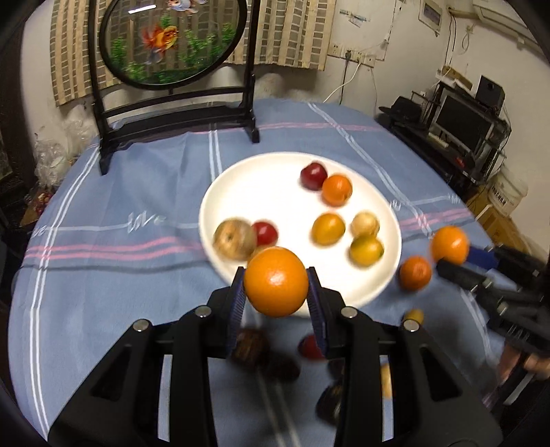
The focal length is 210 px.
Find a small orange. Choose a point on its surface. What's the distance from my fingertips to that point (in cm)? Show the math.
Where the fingertips would meet: at (274, 273), depth ~ 13.1 cm
Small orange: at (275, 275), depth ~ 9.6 cm
Ahead = object depth - fingertip depth = 9.6 - 13.1 = -3.5 cm
Right of the fingertips ~ 0.1 cm
Down from the fingertips ~ -0.8 cm
Total distance = sqrt(ahead**2 + right**2 + down**2) = sqrt((-3.5)**2 + 0.1**2 + (-0.8)**2) = 3.6 cm
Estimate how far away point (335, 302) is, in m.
0.084
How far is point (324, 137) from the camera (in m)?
0.449
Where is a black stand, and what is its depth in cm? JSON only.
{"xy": [197, 118], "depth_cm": 40.8}
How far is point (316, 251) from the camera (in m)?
0.248
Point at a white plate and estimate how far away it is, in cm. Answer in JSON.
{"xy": [258, 188], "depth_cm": 30.5}
